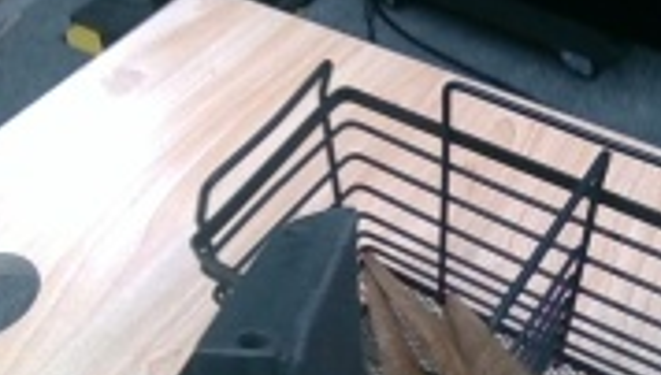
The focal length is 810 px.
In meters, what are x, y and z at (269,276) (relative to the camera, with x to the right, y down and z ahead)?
(-0.006, 0.009, 0.086)

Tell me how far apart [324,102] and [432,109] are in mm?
191

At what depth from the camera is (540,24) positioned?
4.377 feet

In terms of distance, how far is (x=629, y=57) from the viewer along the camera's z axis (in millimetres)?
1427

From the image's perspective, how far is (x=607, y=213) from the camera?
1.297ft

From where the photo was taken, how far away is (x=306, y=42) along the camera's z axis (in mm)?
515

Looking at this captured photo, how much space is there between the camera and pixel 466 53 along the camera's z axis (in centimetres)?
147.3

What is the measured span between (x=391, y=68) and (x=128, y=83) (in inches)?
6.08

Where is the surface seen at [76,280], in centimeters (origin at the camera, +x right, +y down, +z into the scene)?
(-11.7, 4.4, 40.2)

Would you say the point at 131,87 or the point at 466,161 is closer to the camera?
the point at 466,161

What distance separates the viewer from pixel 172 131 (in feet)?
1.538

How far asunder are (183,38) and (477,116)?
19.4 cm

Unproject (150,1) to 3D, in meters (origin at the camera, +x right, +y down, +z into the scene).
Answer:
(-0.324, -0.344, 1.593)

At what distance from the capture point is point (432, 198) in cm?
41.5

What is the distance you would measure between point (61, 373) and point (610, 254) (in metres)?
0.255

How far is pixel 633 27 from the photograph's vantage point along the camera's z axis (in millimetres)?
1187

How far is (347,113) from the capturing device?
46.5cm

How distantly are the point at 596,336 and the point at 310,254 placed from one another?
0.283 meters

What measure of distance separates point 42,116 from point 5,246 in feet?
0.308
